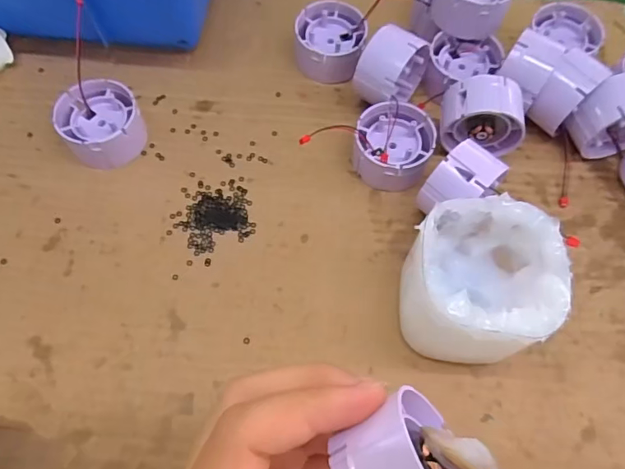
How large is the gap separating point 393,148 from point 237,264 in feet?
0.374

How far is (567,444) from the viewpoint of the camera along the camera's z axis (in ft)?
0.781

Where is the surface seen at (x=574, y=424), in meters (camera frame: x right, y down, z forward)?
(0.128, 0.093, 0.242)

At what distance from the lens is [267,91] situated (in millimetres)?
324

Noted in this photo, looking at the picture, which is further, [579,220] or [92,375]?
[579,220]

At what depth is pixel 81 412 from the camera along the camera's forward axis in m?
0.240

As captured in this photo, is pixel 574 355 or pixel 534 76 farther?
pixel 534 76

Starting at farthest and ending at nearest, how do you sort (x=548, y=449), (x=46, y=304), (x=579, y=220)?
(x=579, y=220) > (x=46, y=304) > (x=548, y=449)

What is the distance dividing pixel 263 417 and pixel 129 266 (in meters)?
0.161

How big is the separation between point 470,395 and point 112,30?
0.970ft

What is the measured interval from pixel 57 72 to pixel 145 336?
0.634 feet

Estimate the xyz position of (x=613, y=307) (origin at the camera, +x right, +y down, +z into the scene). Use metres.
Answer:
(0.164, 0.040, 0.268)

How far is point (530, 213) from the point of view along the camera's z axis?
22.1 centimetres

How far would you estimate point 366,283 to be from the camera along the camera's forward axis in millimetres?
271

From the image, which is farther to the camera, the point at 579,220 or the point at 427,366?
the point at 579,220

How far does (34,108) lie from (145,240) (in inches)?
4.82

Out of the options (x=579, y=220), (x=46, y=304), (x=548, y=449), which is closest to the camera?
(x=548, y=449)

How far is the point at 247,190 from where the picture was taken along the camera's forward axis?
0.964 feet

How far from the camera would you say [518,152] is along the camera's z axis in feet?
1.024

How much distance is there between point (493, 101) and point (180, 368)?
218 mm

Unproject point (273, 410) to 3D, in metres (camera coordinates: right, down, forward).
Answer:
(-0.011, 0.050, 0.141)

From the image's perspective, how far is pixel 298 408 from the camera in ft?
0.465

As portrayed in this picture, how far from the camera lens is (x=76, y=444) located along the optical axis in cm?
23.3
